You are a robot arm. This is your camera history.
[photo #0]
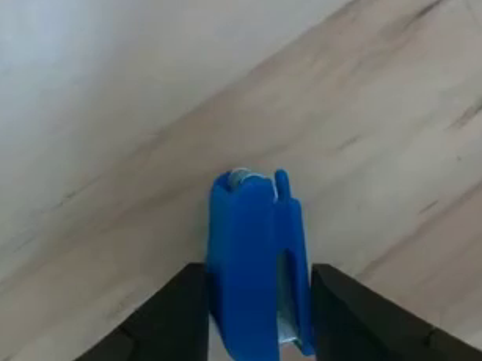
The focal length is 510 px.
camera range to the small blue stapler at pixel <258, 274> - 9.8 cm
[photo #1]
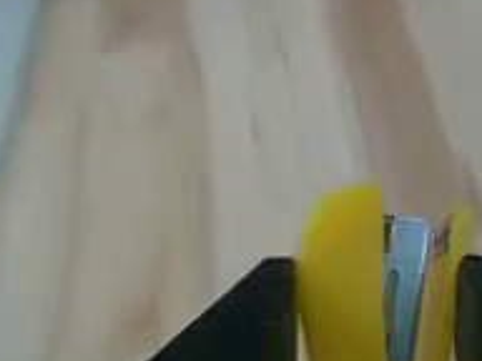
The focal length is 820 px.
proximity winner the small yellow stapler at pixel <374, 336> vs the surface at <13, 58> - the small yellow stapler at pixel <374, 336>
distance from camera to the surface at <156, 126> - 42.5 cm
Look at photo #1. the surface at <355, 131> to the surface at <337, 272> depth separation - 27.2 cm
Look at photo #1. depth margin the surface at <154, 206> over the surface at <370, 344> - 28.8 cm
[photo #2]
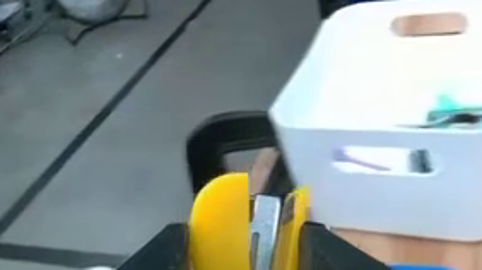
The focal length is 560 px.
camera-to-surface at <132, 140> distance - 226.1 cm
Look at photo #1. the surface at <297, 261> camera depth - 10.6 cm
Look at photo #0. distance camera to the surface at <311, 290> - 10.4 cm
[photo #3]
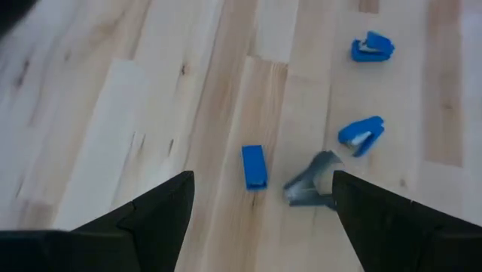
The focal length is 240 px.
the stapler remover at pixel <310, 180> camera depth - 20.4 cm
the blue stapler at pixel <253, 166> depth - 19.9 cm
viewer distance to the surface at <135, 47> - 24.7 cm
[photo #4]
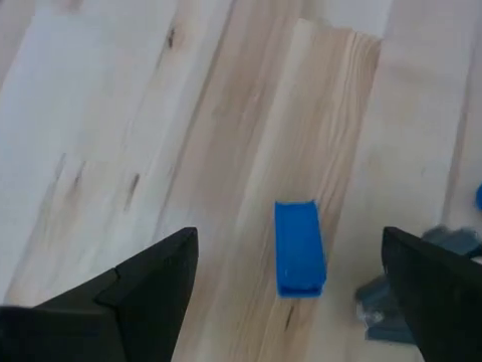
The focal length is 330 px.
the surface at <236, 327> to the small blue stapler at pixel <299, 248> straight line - 4.7 cm
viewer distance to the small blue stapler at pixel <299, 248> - 11.9 cm
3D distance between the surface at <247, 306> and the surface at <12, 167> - 12.6 cm
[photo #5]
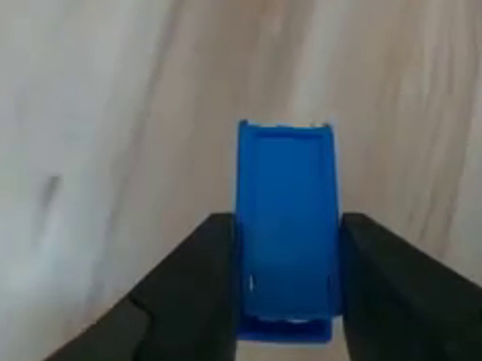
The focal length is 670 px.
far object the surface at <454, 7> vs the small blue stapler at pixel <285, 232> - the surface at <454, 7>
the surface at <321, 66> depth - 16.3 cm
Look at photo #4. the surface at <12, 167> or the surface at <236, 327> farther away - the surface at <12, 167>
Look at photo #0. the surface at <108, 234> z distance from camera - 10.7 cm
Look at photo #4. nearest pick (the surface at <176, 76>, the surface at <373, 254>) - the surface at <373, 254>
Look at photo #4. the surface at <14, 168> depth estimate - 15.8 cm
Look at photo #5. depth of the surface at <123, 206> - 15.7 cm
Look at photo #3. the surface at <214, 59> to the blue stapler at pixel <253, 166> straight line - 11.9 cm
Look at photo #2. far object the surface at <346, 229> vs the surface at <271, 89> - the surface at <271, 89>
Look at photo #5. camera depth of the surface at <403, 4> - 16.6 cm
